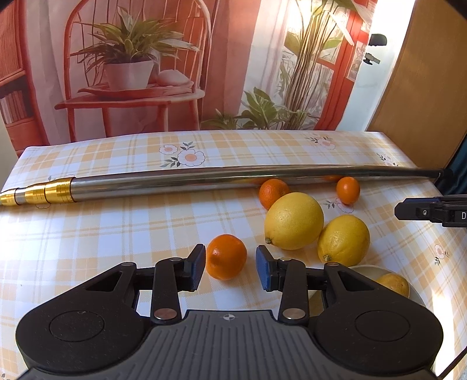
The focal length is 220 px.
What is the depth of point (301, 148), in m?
0.369
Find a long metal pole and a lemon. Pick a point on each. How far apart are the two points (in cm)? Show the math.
Long metal pole: at (64, 190), depth ≈ 19.8 cm
Lemon: at (294, 222), depth ≈ 19.1 cm
Offset in the image plane ≈ 24.9 cm
Depth offset = 19.8 - 19.1 = 0.7 cm
Total distance = √(offset in the image plane² + depth offset²) = √(24.9² + 0.7²) = 24.9 cm
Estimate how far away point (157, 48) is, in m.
0.444
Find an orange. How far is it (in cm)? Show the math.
Pixel: (226, 252)
Edge pixels: (225, 280), (227, 234)
Apparent span = √((227 - 225)² + (280 - 234)²) = 46 px
Actual span ≈ 3.9 cm
Depth = focal length × actual span / apparent span = 220 × 3.9 / 46 = 18.7 cm
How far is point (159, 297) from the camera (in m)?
0.067
